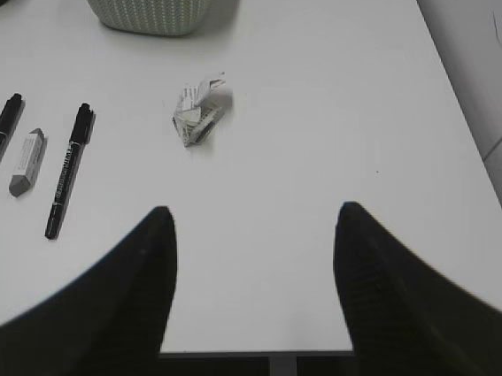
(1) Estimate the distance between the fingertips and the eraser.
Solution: 31.7 cm
